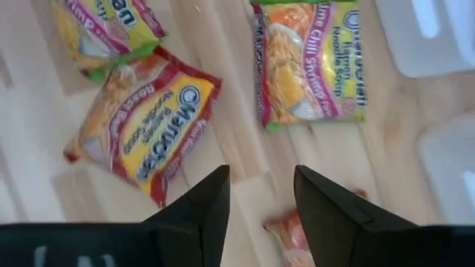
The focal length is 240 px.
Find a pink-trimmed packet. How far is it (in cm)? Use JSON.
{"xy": [309, 55], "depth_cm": 23.6}
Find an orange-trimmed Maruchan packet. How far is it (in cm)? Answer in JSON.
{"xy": [142, 128], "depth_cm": 21.7}
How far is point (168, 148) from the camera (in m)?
0.21
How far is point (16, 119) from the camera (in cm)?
24.7
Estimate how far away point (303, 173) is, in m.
0.10
